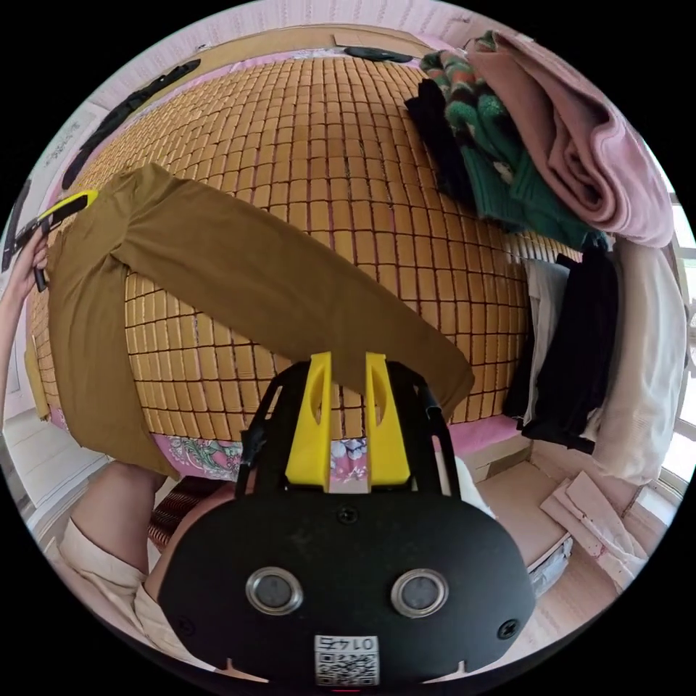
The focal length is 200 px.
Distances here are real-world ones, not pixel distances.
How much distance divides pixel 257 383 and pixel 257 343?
0.179ft

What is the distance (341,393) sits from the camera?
0.273 metres

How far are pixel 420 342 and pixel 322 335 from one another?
134 mm

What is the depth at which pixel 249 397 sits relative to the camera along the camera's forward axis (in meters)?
0.263

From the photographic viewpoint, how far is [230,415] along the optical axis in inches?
10.36

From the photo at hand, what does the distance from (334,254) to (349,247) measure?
2.2cm

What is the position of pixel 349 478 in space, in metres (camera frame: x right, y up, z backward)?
(0.002, -0.203, -0.303)

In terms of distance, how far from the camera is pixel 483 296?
0.877 feet

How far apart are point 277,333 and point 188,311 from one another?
0.145m

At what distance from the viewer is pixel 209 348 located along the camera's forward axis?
24.8cm

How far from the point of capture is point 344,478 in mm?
303

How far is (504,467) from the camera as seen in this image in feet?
3.697

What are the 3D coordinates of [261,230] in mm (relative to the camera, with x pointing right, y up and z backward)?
(-116, 168, -226)

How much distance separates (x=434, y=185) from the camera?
0.784 ft

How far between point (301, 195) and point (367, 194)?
0.306 feet

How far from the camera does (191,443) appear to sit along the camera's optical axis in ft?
0.884

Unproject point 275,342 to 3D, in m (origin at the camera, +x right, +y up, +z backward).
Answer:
(-0.095, 0.018, -0.254)
